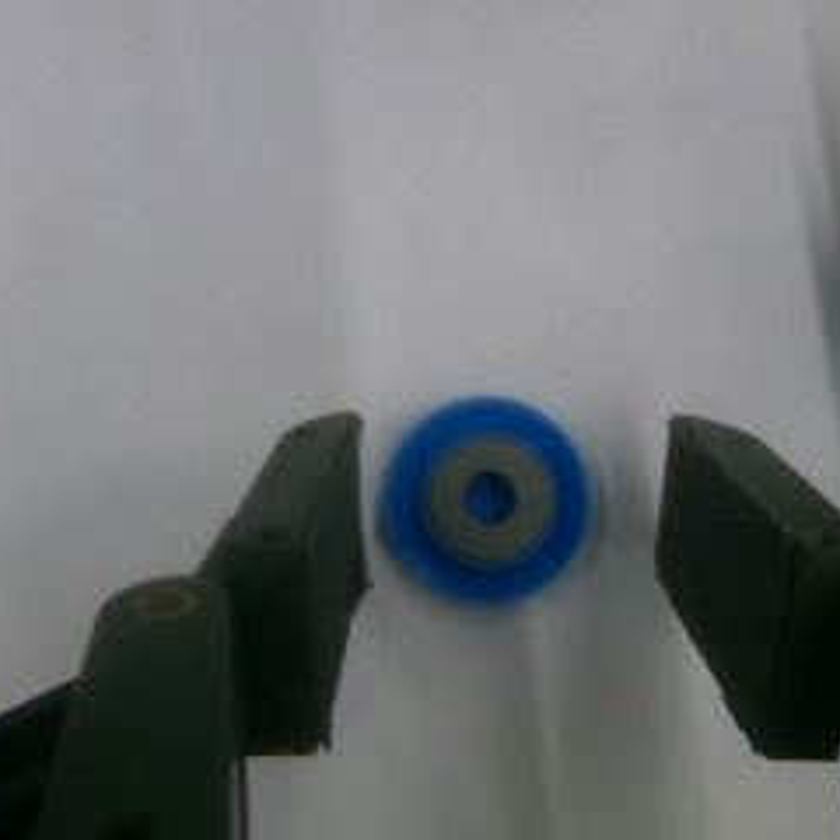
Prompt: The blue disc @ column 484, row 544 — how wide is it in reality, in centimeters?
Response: Around 3 cm.

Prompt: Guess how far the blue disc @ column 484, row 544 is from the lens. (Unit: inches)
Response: Around 4 in.

